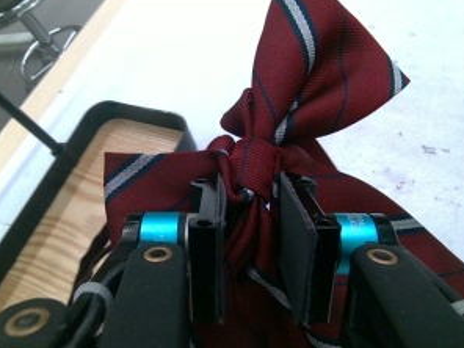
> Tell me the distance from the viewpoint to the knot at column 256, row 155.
The distance from the camera to the knot at column 256, row 155 is 3.8 in.
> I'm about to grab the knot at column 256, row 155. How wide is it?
The span of the knot at column 256, row 155 from edge to edge is 0.5 in.
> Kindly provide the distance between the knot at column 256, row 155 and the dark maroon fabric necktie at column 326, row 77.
The knot at column 256, row 155 and the dark maroon fabric necktie at column 326, row 77 sit about 1.3 in from each other.
